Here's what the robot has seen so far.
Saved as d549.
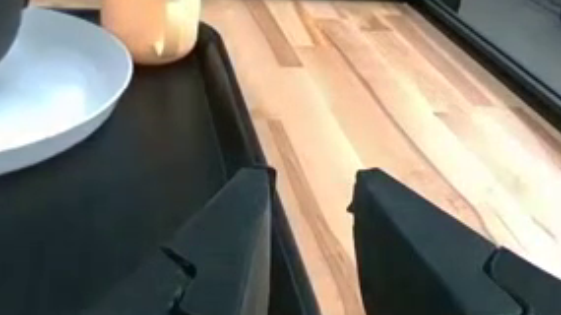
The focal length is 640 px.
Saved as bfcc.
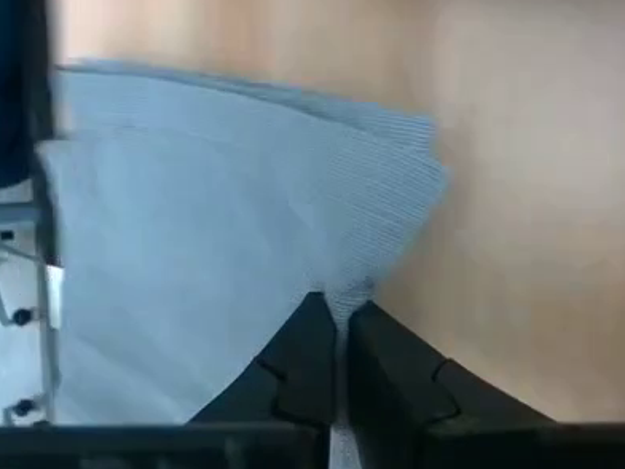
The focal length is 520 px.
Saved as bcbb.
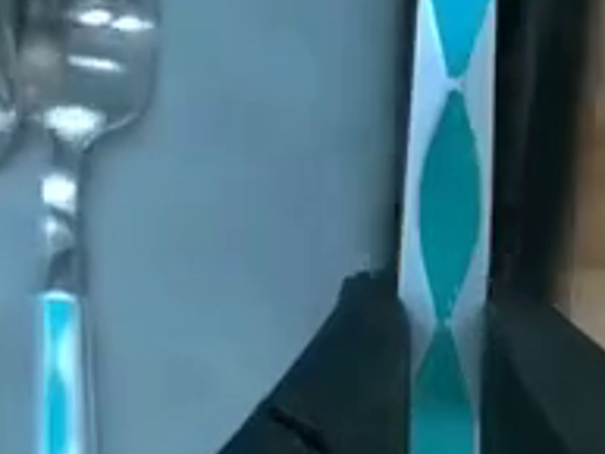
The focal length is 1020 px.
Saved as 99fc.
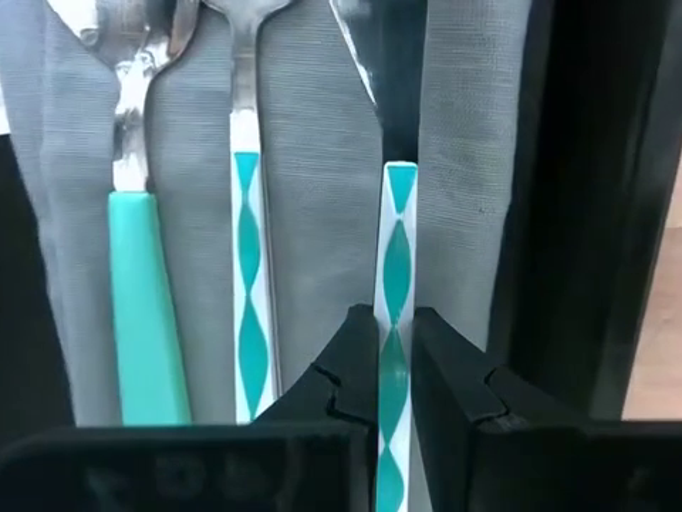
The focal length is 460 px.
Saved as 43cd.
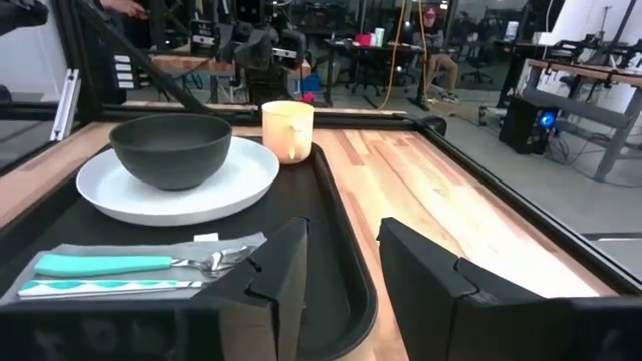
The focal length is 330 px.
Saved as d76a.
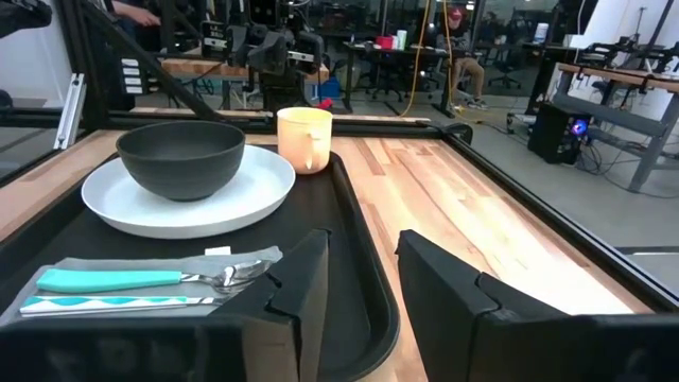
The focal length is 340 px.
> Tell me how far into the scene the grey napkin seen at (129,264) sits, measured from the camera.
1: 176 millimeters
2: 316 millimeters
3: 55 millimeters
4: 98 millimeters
2
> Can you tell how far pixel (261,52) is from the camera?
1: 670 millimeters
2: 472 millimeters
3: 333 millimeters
2
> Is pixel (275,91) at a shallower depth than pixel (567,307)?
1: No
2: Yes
1
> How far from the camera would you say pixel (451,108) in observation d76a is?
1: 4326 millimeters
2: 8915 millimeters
1
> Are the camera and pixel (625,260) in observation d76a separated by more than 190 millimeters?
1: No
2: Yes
2
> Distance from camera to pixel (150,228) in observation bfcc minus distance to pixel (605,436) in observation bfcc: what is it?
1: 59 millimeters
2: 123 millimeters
2
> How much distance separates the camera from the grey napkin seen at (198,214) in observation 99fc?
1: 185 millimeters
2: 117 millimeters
2
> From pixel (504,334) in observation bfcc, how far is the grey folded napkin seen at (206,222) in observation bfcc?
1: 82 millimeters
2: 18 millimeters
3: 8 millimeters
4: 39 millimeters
1
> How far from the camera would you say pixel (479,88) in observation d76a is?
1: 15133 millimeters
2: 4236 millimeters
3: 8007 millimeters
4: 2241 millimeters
2
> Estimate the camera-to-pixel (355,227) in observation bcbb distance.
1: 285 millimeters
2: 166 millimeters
2
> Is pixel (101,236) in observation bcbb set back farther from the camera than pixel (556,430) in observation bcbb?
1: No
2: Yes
2
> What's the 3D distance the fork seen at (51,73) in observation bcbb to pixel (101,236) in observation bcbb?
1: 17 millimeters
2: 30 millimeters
2
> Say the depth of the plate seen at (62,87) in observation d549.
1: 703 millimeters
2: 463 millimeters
2
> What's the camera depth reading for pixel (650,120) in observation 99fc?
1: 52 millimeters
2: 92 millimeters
2
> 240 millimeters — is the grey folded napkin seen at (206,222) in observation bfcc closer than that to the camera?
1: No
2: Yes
2
